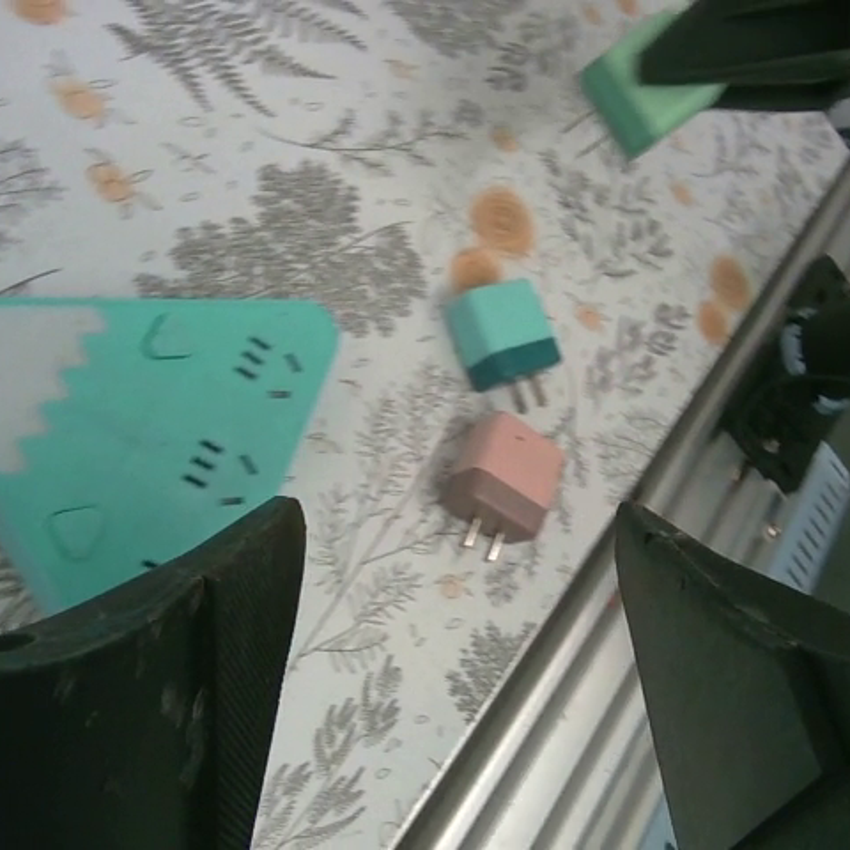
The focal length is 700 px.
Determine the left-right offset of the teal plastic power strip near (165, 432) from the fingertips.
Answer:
3.7 in to the left
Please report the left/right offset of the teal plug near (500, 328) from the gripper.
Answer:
0.7 in to the right
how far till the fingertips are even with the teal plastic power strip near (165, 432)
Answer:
2.2 in
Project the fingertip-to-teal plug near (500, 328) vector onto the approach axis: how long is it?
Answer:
6.1 in
